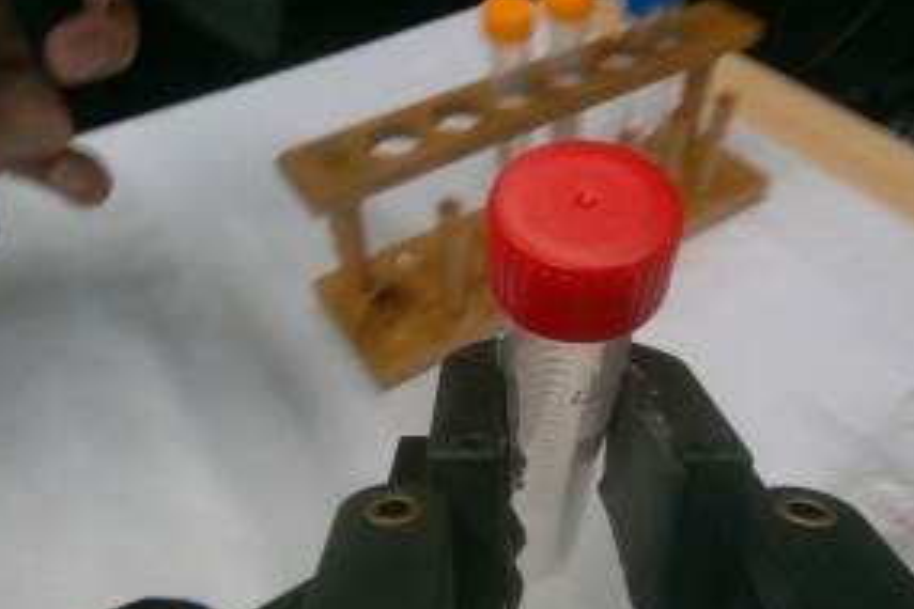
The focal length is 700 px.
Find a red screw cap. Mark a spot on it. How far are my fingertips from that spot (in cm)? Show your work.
Where the fingertips would meet: at (544, 405), depth: about 11.2 cm
Red screw cap: at (582, 213), depth: about 5.8 cm
Forward = object depth - fingertip depth = 5.8 - 11.2 = -5.4 cm
Right of the fingertips: about -0.1 cm
Down from the fingertips: about -1.9 cm
Distance = sqrt(forward^2 + right^2 + down^2) = sqrt((-5.4)^2 + (-0.1)^2 + (-1.9)^2) = 5.7 cm
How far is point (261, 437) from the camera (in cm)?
29.0
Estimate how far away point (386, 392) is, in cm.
30.5
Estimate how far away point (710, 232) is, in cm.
36.9
